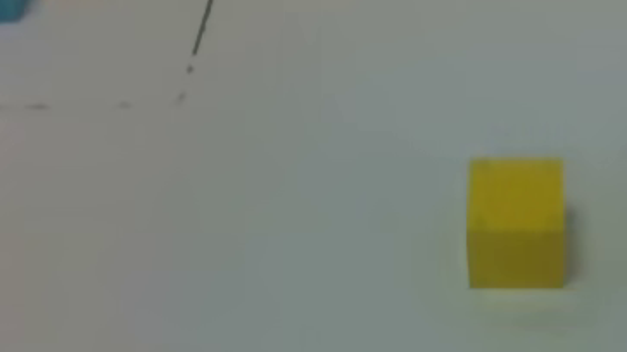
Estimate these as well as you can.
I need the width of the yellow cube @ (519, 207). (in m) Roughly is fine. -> I'd put it at 0.04 m.
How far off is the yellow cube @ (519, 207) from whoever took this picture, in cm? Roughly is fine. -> It's roughly 43 cm from the lens.
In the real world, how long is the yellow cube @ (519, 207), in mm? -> I'd put the yellow cube @ (519, 207) at 54 mm.
